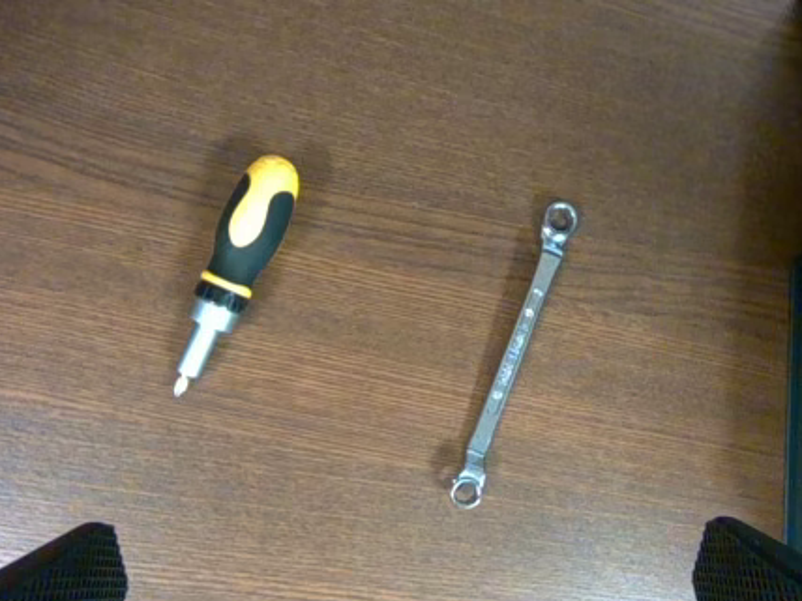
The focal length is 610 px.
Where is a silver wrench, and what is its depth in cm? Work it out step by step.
Position in the image: (512, 356)
Opposite edges: (462, 506), (566, 203)
Size in the image = sqrt((566 - 462)^2 + (506 - 203)^2) = 320 px
Real size ≈ 16.9 cm
Depth = focal length * real size / size in the image = 610 * 16.9 / 320 = 32.2 cm
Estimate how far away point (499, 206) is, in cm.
32.4
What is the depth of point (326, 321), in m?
0.31
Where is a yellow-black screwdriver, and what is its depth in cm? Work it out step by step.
Position in the image: (242, 263)
Opposite edges: (172, 386), (286, 160)
Size in the image = sqrt((286 - 172)^2 + (386 - 160)^2) = 253 px
Real size ≈ 12.0 cm
Depth = focal length * real size / size in the image = 610 * 12.0 / 253 = 28.9 cm
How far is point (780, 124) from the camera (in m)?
0.36
